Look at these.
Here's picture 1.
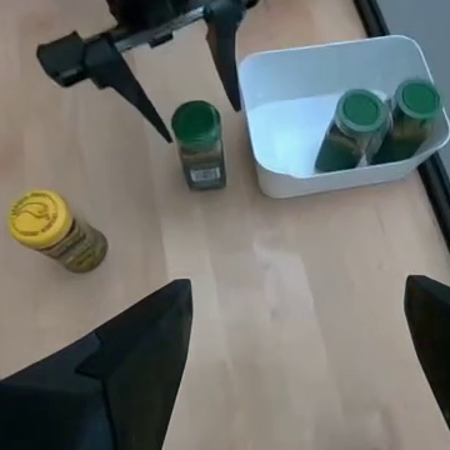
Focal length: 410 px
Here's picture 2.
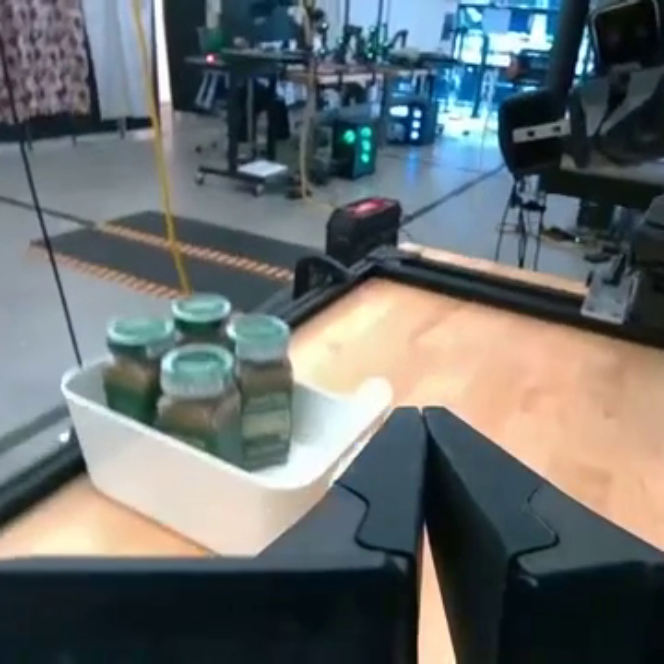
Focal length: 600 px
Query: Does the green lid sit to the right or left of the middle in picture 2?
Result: left
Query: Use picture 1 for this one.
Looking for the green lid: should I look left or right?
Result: right
